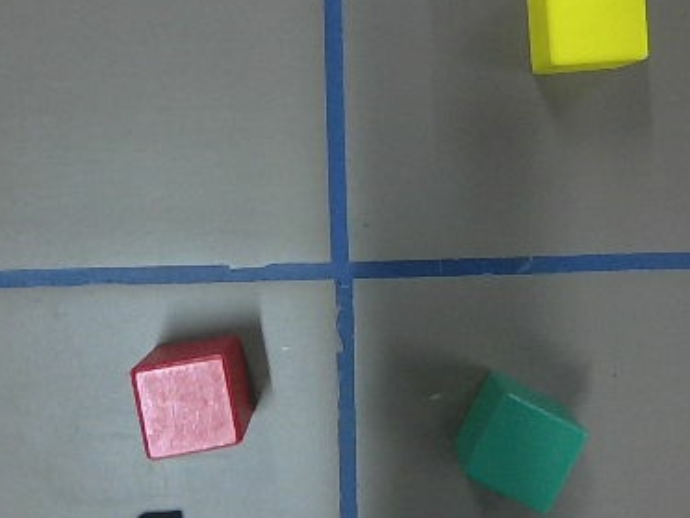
I want to know how far the surface at <214, 62> is from the camera. [metres] 0.467 m
How far does the surface at <214, 62> sit from the surface at <627, 349>? [metres] 0.283 m
Estimate how far from the lens the surface at <56, 247> is. [metres] 0.482 m
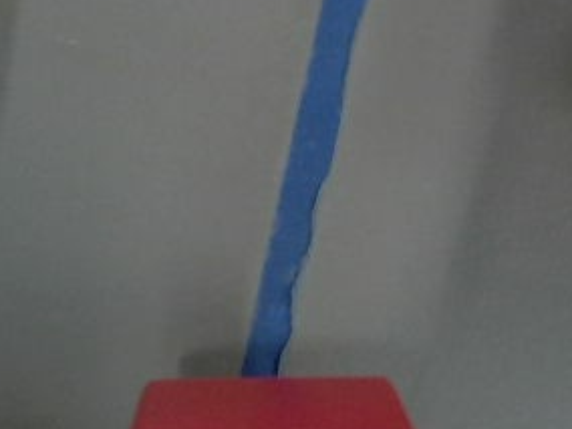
I want to know how far the surface at <524, 21> is from the camera. [metres] 0.215 m
How far does the surface at <109, 232> sit from the surface at <148, 129>? [metres] 0.024 m
Estimate how far from the lens the surface at <148, 129> is. [metres] 0.199 m
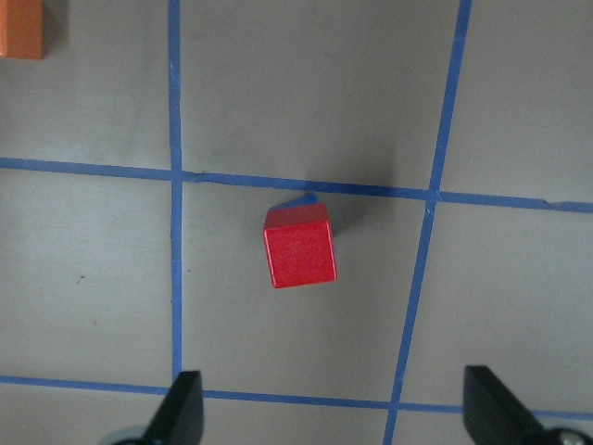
I want to know how far the surface at <567, 247> is from the camera. [metres] 0.416 m
How far does the surface at <267, 331> sit from the surface at <379, 180>? [metres] 0.191 m
Estimate how far from the lens the surface at <40, 286> is. [metres] 0.428 m
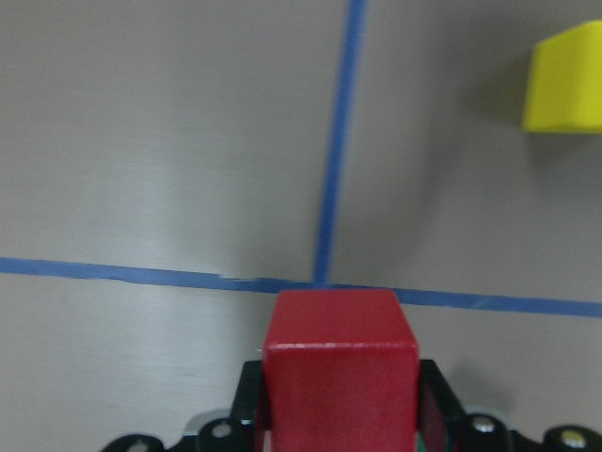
I want to know how far the surface at <541, 177> is from the camera. [metres] 0.265 m
How far does the surface at <191, 140> sit from the surface at <521, 274>? [metres] 0.221 m
Estimate how far from the lens the surface at <191, 140> is. [metres] 0.259 m
